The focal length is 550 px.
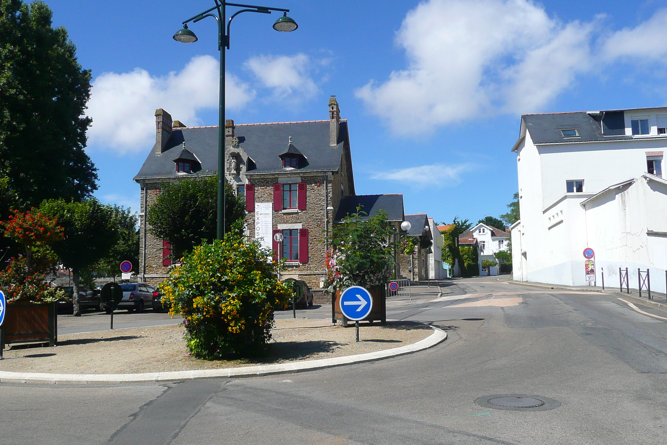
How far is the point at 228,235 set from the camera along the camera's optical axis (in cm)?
1005

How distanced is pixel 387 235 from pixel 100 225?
65.7 ft

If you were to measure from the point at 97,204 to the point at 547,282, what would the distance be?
32.0 metres

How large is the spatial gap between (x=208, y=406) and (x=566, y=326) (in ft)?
32.2

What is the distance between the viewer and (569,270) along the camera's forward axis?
3637 centimetres

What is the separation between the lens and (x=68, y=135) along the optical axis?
1420 inches

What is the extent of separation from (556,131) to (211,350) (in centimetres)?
3957

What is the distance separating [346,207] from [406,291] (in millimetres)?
9161

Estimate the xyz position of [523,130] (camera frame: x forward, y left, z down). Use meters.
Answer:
(48.23, -16.80, -8.15)

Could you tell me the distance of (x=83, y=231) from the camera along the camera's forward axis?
27.5 m

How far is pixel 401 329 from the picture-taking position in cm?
1322

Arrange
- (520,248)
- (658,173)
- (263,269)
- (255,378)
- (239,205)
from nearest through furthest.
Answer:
(255,378)
(263,269)
(239,205)
(658,173)
(520,248)

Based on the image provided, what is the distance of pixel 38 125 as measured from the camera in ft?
103

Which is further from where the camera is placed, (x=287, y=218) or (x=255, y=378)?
(x=287, y=218)

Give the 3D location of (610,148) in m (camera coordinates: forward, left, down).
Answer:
(41.30, -21.02, -5.63)

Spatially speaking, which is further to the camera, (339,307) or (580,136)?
(580,136)

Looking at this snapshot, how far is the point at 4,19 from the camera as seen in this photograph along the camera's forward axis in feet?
102

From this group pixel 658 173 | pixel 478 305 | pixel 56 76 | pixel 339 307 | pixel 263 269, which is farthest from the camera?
pixel 658 173

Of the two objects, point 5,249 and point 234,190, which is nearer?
point 5,249

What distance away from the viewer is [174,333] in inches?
561

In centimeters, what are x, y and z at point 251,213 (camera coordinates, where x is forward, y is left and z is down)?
(3757, 559, -59)

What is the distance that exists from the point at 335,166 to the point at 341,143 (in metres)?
3.05

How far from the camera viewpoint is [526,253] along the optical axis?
49.7m
